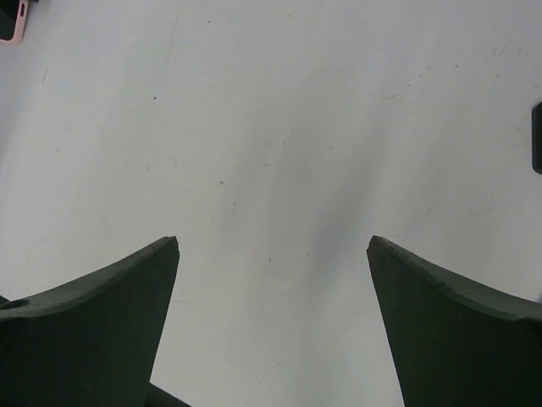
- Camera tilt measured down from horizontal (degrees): 73
